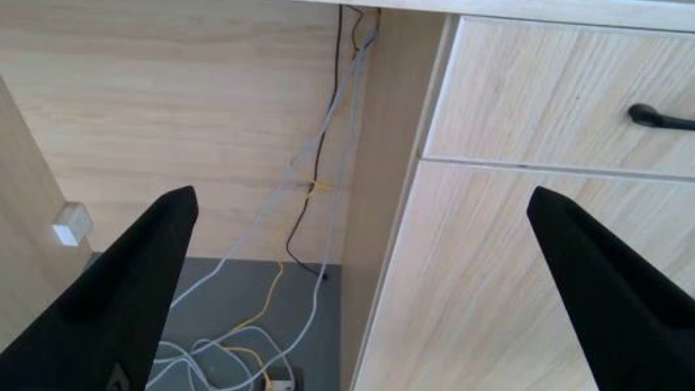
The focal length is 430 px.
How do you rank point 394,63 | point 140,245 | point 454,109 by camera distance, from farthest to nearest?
point 394,63
point 454,109
point 140,245

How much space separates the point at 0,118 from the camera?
89.4cm

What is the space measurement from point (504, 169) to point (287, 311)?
3.009ft

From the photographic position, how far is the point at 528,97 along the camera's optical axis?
32.4cm

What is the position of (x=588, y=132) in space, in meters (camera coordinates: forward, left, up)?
(0.344, -0.181, 0.047)

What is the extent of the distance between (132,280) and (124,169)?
3.566 feet

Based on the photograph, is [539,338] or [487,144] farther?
[539,338]

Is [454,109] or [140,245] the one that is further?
[454,109]

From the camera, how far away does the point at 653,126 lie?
322mm

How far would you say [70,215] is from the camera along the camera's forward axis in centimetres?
108.4

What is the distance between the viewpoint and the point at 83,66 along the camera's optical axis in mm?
877

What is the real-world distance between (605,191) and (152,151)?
92.5 centimetres

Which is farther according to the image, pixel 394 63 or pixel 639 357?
pixel 394 63

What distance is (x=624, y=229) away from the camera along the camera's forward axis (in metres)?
0.422

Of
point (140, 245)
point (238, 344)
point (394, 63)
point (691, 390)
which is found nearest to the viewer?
point (691, 390)

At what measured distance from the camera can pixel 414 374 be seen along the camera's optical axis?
67.2cm

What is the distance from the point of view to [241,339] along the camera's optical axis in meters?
1.111

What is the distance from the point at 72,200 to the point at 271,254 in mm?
534

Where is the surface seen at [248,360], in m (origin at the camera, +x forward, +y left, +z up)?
(1.077, 0.250, -0.415)

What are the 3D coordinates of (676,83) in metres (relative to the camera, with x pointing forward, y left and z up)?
(0.315, -0.223, 0.076)

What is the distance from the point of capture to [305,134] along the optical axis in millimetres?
977

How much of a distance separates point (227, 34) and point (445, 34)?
0.629 m

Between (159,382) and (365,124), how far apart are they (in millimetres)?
796
